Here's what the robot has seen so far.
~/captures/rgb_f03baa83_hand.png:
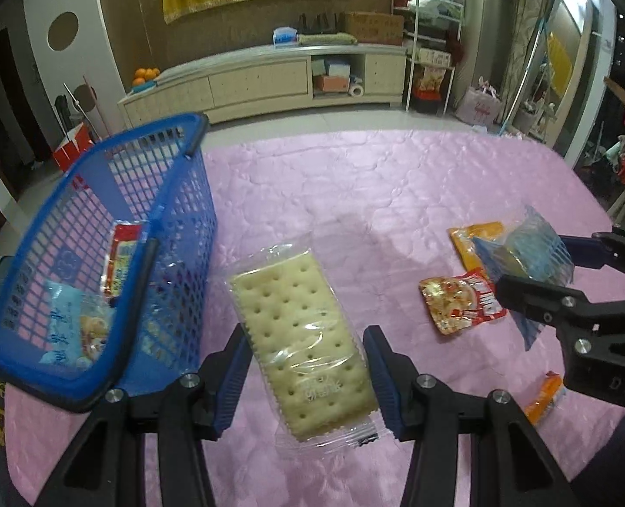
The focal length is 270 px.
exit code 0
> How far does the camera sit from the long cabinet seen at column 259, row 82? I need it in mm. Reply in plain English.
The range from the camera to the long cabinet seen at column 259, row 82 is 1229 millimeters.
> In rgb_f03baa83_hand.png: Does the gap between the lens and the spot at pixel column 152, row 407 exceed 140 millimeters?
no
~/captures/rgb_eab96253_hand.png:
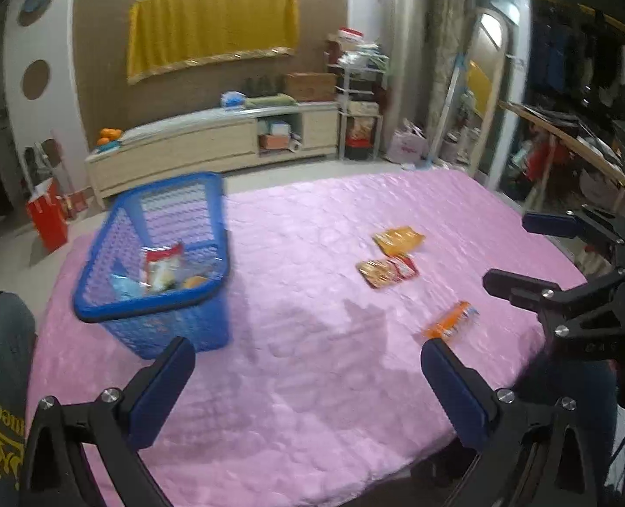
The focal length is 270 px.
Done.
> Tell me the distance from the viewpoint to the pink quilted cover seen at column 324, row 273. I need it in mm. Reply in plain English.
In camera coordinates, the pink quilted cover seen at column 324, row 273 has a depth of 408 millimeters.
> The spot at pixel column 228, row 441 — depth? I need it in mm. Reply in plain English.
The spot at pixel column 228, row 441 lies at roughly 213 millimeters from the camera.
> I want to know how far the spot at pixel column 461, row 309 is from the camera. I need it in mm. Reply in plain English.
Measured from the camera, the spot at pixel column 461, row 309 is 329 millimeters away.
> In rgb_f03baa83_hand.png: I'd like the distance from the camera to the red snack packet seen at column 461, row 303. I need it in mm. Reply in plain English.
In camera coordinates, the red snack packet seen at column 461, row 303 has a depth of 220 millimeters.
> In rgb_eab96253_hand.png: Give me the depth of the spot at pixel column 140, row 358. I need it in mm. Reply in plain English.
The spot at pixel column 140, row 358 has a depth from the camera of 272 millimeters.
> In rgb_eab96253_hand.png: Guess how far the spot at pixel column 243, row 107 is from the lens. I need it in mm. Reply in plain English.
From the look of it, the spot at pixel column 243, row 107 is 1455 millimeters from the camera.
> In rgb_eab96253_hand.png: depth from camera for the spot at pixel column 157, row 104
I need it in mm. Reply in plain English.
The distance from the camera to the spot at pixel column 157, row 104 is 1425 millimeters.
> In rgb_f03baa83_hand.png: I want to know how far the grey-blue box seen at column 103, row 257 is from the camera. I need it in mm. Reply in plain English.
Along the camera's viewing axis, the grey-blue box seen at column 103, row 257 is 243 millimeters out.
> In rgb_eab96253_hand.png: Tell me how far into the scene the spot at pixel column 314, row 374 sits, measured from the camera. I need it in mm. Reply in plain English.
The depth of the spot at pixel column 314, row 374 is 282 millimeters.
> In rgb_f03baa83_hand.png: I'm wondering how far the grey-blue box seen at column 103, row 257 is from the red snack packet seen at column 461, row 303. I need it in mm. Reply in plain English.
From the red snack packet seen at column 461, row 303 to the grey-blue box seen at column 103, row 257 it is 390 millimeters.
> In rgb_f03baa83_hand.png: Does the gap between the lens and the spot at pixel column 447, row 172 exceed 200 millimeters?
yes
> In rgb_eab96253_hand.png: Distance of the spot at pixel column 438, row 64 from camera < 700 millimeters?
no
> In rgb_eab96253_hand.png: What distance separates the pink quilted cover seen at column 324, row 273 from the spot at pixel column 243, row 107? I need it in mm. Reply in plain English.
The spot at pixel column 243, row 107 lies at a distance from the pink quilted cover seen at column 324, row 273 of about 1483 millimeters.
